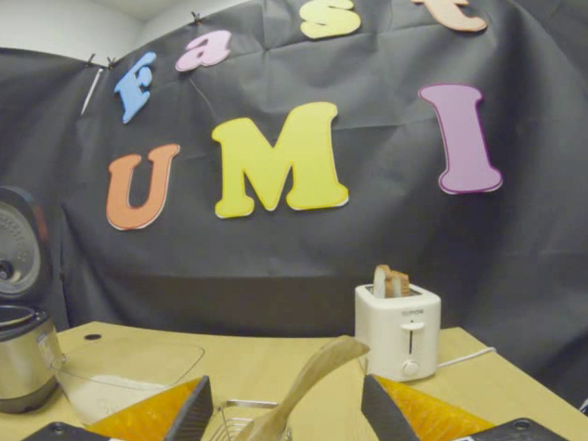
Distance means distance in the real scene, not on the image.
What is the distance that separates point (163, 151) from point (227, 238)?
16.07 inches

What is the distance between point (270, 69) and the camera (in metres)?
0.809

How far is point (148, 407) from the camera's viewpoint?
0.296 feet

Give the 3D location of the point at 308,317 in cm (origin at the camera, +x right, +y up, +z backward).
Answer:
(3.8, -26.0, -69.7)

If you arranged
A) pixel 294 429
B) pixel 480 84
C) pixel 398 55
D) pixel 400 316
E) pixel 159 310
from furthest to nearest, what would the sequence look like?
pixel 159 310
pixel 398 55
pixel 480 84
pixel 400 316
pixel 294 429

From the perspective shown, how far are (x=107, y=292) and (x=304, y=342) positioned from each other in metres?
0.704

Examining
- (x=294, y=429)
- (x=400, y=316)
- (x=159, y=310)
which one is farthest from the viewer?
(x=159, y=310)

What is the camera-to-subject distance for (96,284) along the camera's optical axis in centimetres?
89.9

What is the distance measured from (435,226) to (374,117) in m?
0.315

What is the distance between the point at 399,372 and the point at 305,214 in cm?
43.6

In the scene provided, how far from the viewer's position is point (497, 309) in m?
0.570

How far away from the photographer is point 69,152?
1048mm

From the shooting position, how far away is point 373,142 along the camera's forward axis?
666 mm

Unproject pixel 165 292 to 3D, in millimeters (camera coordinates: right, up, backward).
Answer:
(-369, -226, -799)

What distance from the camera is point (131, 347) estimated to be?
0.626 m

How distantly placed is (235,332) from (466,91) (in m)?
0.916

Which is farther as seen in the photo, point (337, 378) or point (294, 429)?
point (337, 378)

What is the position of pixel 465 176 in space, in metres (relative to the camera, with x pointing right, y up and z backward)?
(0.366, 0.121, -0.579)

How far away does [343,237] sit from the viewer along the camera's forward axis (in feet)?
2.189

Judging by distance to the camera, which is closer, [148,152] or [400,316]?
[400,316]

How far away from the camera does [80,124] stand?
43.36 inches

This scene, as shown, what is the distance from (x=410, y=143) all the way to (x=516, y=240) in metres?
0.344

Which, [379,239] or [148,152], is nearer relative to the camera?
[379,239]
